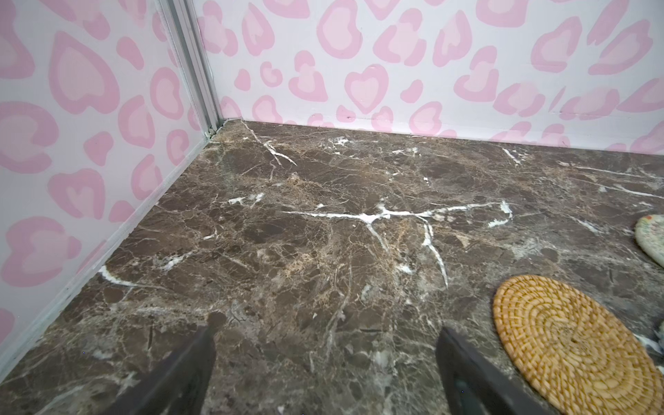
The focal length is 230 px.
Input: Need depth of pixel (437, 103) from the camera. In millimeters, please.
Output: 403 millimeters
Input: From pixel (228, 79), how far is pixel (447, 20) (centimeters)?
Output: 36.2 centimeters
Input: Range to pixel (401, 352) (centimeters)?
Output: 17.8 centimeters
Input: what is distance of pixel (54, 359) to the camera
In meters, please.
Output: 0.171 meters
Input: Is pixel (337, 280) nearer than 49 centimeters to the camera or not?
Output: yes
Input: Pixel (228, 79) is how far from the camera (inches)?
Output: 16.6 inches
